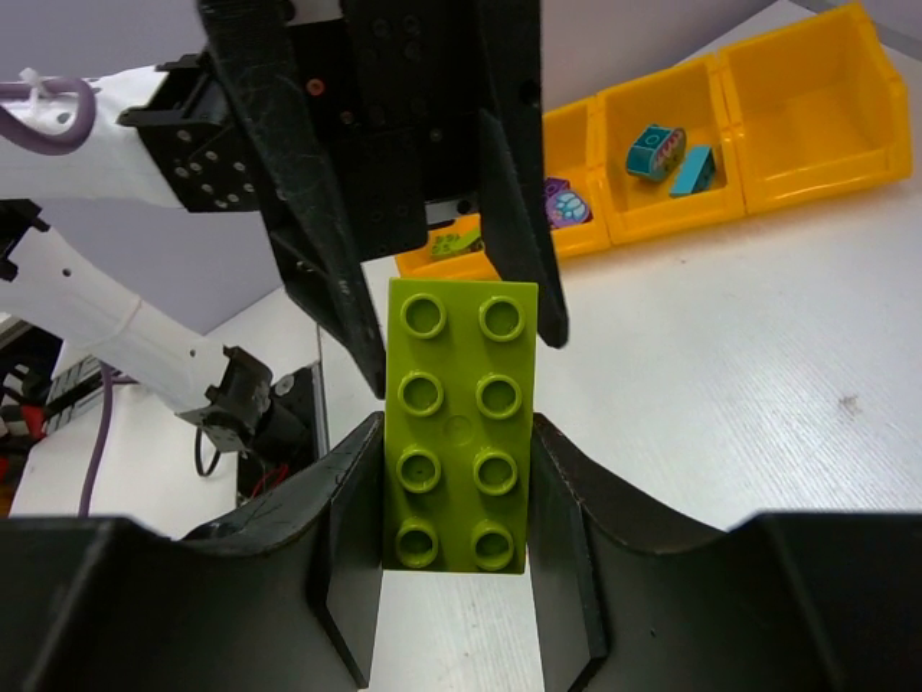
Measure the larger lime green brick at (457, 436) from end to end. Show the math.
True size ≈ 6.0 cm
Edges: (453, 571), (463, 282)
Size in pixels = √((463 - 453)² + (571 - 282)²) = 289 px
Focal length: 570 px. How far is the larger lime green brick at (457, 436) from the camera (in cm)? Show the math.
Distance = focal length × true size / size in pixels = 570 × 6.0 / 289 = 11.8 cm
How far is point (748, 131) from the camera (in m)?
0.578
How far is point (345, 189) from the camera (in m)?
0.198
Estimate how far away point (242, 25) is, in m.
0.146
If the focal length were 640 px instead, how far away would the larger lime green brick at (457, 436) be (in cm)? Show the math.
Distance = focal length × true size / size in pixels = 640 × 6.0 / 289 = 13.3 cm
